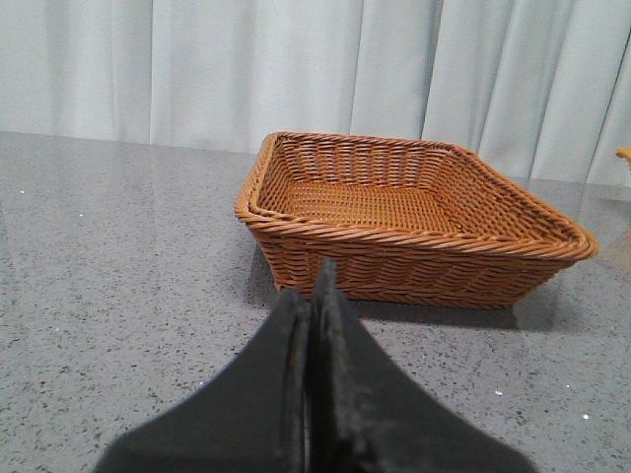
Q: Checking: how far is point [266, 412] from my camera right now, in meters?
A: 0.066 m
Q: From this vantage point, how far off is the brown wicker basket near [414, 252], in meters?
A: 0.299 m
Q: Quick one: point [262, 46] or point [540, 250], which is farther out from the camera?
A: point [262, 46]
